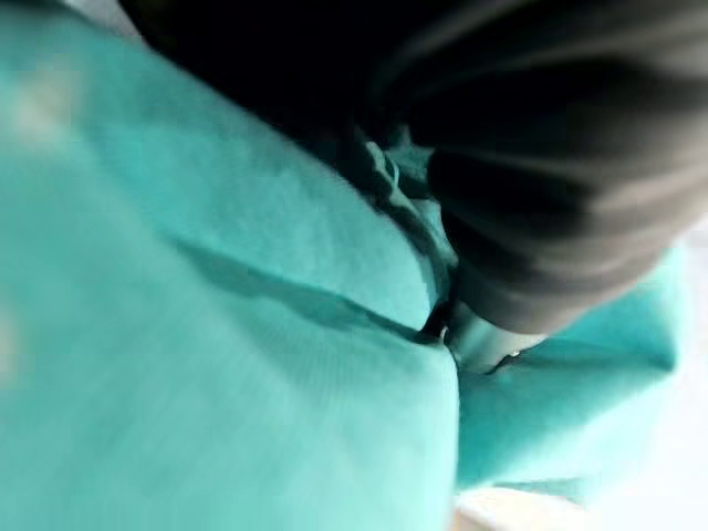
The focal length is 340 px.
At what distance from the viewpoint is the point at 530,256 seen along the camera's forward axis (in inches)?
2.61

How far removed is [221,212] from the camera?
0.237 ft

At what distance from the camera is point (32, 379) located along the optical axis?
0.03m

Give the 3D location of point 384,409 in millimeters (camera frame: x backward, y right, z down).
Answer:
(-66, 4, 24)

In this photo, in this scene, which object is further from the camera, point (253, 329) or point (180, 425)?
point (253, 329)

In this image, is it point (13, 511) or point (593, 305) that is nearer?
point (13, 511)

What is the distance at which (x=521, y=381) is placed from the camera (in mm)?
92

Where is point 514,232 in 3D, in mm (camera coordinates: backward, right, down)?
(-64, 29, -10)

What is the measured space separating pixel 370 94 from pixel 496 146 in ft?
0.09

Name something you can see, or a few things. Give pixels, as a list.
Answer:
- teal fabric (222, 333)

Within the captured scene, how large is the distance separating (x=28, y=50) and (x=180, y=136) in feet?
0.08

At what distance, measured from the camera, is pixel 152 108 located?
0.213 feet

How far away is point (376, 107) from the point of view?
0.07 m

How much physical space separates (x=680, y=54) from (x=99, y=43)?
0.09m

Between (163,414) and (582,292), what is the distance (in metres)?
0.08

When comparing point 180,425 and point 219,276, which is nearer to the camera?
point 180,425

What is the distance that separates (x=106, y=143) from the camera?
6.0cm

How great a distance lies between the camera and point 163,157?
0.07 metres
